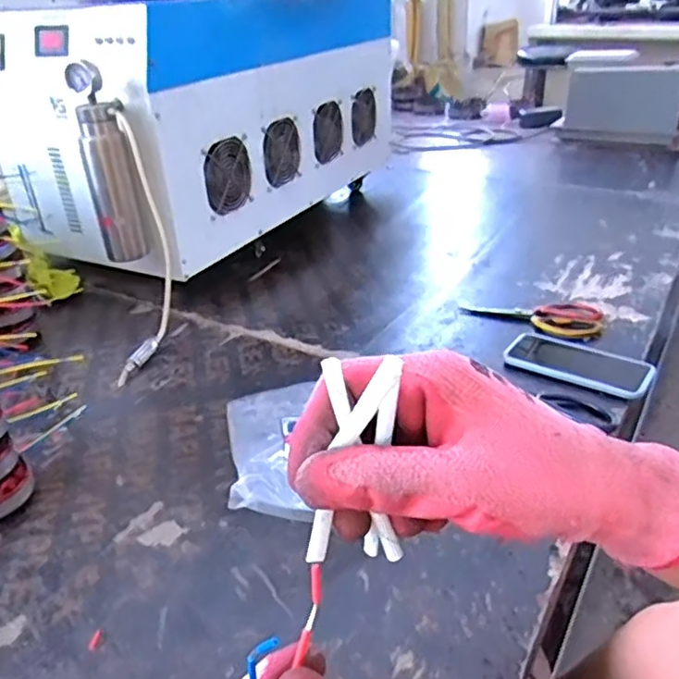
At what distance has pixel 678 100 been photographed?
154.6cm

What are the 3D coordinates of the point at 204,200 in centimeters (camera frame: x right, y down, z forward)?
(-20.7, -21.4, 98.3)

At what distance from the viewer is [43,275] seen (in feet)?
3.295

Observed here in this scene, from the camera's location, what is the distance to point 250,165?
105.1 centimetres

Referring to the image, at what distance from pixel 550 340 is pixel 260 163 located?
559 mm

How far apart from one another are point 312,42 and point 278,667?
1060mm

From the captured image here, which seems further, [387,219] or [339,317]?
[387,219]

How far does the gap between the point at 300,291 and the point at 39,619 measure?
0.634 metres

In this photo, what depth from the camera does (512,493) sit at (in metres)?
0.221

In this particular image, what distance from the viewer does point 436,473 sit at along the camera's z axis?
222 millimetres

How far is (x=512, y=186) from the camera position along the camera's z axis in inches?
56.99

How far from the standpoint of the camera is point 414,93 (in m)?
2.209

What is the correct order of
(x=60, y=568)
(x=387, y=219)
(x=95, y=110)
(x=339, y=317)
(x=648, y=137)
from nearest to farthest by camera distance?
(x=60, y=568)
(x=95, y=110)
(x=339, y=317)
(x=387, y=219)
(x=648, y=137)

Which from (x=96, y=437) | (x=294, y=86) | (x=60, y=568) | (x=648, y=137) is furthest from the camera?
(x=648, y=137)

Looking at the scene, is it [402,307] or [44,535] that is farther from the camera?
[402,307]

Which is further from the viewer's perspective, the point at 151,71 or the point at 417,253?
the point at 417,253

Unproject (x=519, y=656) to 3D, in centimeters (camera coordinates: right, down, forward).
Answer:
(13.1, 23.0, 46.4)

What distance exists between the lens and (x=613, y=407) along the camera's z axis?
0.713 m

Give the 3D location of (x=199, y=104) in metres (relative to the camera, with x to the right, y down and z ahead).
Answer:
(-0.201, -0.338, 0.918)

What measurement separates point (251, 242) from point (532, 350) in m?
0.536

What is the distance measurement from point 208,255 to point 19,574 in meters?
0.570

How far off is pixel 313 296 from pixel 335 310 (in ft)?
0.228

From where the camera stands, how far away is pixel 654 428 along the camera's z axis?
1.420m
